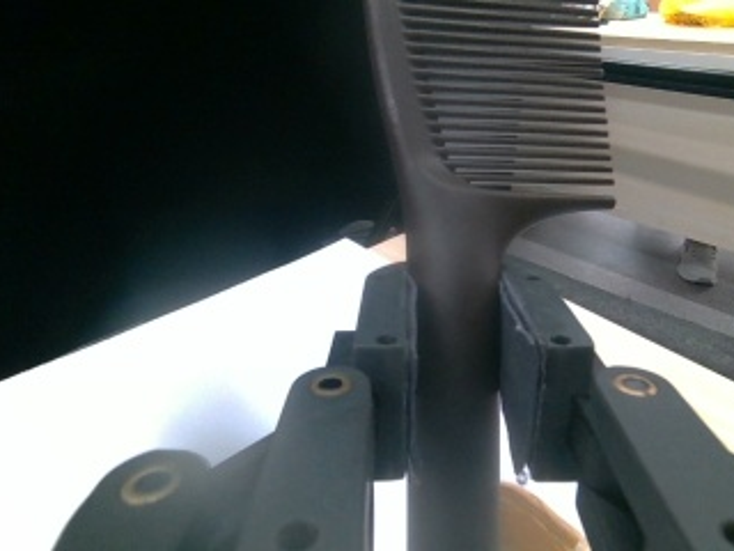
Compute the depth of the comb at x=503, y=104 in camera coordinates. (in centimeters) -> 9.4 cm
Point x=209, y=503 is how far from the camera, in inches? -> 2.3 in
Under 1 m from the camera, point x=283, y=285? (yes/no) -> yes
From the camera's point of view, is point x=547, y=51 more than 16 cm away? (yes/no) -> no
